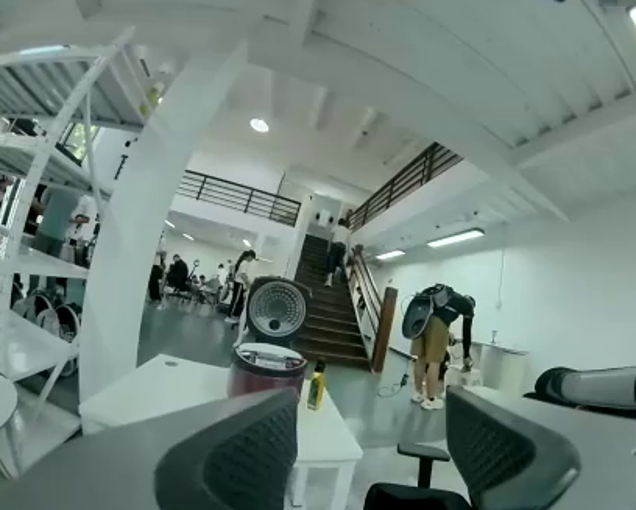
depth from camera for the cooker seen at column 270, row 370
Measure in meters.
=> Measured from the camera, the cooker seen at column 270, row 370 is 0.628 m away.
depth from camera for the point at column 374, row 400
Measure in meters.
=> Measured from the camera, the point at column 374, row 400 is 2.142 m away.
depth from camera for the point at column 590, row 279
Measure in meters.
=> Measured from the camera, the point at column 590, row 279 is 1.413 m away.
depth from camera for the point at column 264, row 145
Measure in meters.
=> Measured from the camera, the point at column 264, row 145 is 6.699 m away.
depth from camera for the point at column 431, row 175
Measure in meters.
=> Measured from the camera, the point at column 431, row 175 is 3.234 m away.
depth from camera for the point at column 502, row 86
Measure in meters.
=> Measured from the camera, the point at column 502, row 86 is 1.171 m away.
